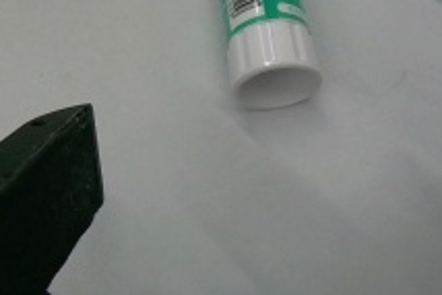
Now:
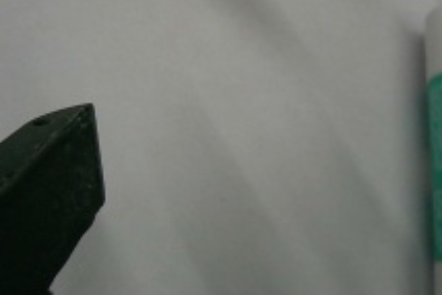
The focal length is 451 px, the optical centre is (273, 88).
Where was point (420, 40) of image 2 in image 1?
out of view
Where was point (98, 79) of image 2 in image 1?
out of view
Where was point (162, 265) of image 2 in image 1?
out of view
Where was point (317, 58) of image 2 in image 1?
out of view
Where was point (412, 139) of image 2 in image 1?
out of view
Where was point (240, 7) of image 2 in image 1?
out of view
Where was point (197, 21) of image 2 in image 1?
out of view
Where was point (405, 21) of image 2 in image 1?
out of view
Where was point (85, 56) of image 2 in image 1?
out of view
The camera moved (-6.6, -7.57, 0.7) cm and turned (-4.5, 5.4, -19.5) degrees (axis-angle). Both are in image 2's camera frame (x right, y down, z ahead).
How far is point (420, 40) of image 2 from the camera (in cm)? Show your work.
Match in image 1: out of view, so can't triangulate
Estimated depth ≈ 16.6 cm
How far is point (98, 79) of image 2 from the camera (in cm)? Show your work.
Match in image 1: out of view, so can't triangulate
Estimated depth ≈ 13.7 cm
